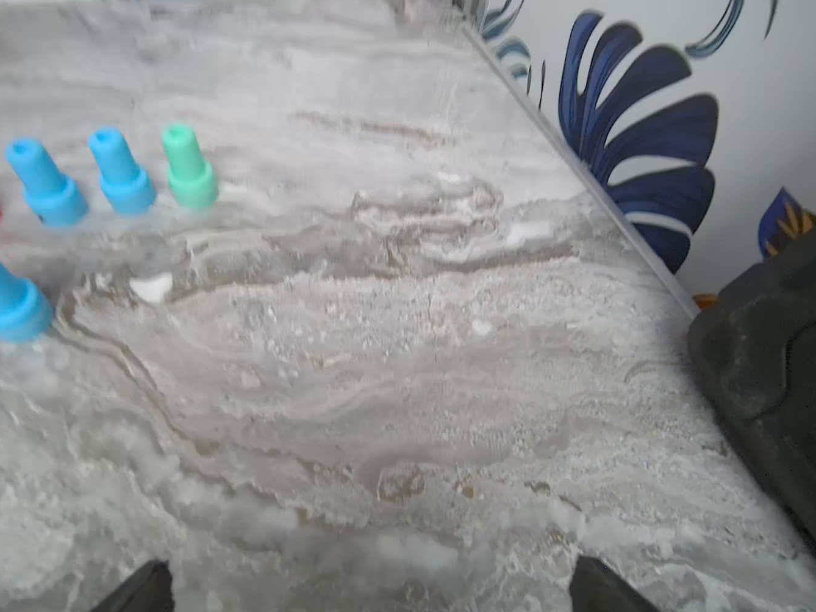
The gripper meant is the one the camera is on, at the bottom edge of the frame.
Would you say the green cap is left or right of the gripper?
left
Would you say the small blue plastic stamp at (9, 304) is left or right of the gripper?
left
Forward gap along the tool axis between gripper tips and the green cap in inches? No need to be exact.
7
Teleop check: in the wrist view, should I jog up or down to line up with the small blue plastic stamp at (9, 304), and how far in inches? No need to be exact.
1 up
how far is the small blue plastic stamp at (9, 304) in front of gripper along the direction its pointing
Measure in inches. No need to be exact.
4
